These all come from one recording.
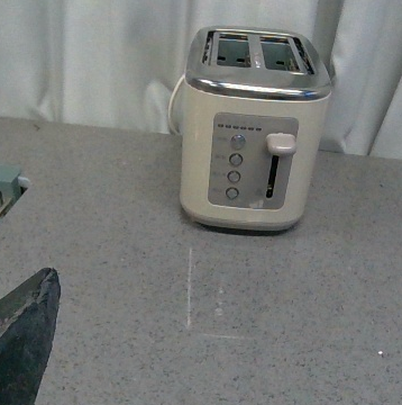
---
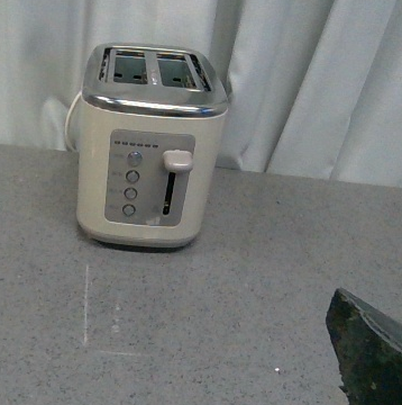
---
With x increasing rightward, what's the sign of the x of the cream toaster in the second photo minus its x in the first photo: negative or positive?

Negative

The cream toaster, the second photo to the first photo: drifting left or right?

Right

